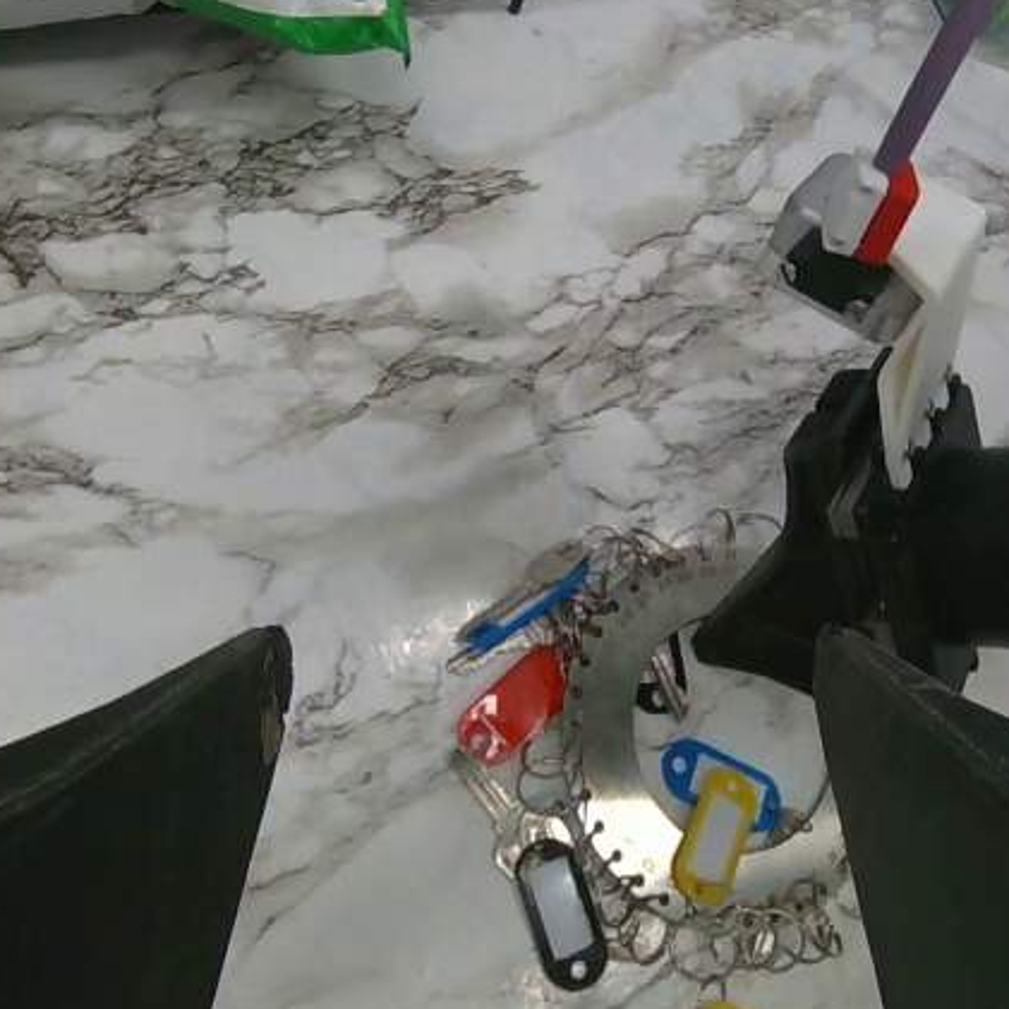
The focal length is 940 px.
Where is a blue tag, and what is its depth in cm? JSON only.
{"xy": [686, 760], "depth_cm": 33.8}
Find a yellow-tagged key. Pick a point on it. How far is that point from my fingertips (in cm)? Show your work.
Where the fingertips would meet: at (548, 652), depth ~ 14.9 cm
Yellow-tagged key: at (708, 856), depth ~ 32.9 cm
Forward = object depth - fingertip depth = 32.9 - 14.9 = 18.0 cm
Right of the fingertips ~ 4.8 cm
Down from the fingertips ~ 9.5 cm
Straight-line distance = sqrt(forward**2 + right**2 + down**2) = sqrt(18.0**2 + 4.8**2 + 9.5**2) = 20.9 cm
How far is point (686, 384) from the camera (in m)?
0.387
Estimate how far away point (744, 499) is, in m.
0.381
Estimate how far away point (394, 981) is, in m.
0.284
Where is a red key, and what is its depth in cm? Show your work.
Location: (526, 696)
Edges: (468, 752), (560, 667)
Size in the image = sqrt((560 - 468)**2 + (752 - 667)**2) = 125 px
True size ~ 4.3 cm
Depth = focal length * true size / size in the image = 940 * 4.3 / 125 = 32.3 cm
